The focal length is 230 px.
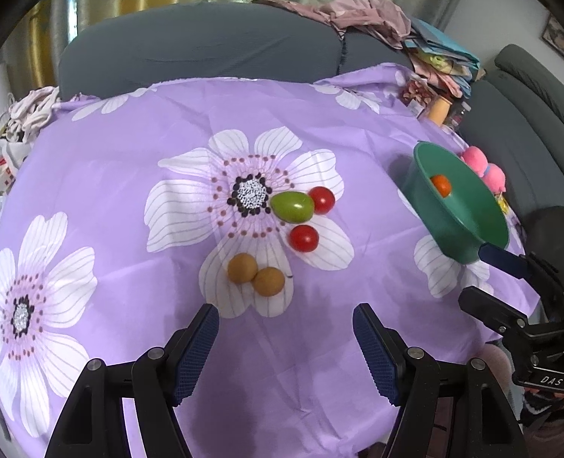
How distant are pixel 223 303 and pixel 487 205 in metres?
0.436

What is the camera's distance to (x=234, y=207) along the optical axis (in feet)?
0.789

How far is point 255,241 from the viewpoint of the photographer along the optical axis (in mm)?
232

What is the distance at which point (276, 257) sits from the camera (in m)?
0.226

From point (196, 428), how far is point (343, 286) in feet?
0.598

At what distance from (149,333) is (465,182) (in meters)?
0.500

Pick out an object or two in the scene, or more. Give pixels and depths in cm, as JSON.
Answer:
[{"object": "green mango-like fruit", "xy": [292, 206], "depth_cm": 23.6}]

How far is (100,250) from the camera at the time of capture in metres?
0.182

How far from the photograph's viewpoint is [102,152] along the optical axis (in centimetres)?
25.2

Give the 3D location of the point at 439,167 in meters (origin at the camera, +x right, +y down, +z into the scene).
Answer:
(0.277, -0.114, 0.336)

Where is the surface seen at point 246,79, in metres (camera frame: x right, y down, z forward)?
(-0.090, -0.373, 0.492)

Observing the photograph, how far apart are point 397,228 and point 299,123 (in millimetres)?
239

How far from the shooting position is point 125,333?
14.5 centimetres

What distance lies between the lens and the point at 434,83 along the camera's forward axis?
1.889 feet

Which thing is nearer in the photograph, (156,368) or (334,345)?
(156,368)

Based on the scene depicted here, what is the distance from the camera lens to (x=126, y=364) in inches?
2.52

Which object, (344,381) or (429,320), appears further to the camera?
(429,320)

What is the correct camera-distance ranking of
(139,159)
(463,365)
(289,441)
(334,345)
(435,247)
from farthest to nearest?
1. (139,159)
2. (435,247)
3. (334,345)
4. (289,441)
5. (463,365)
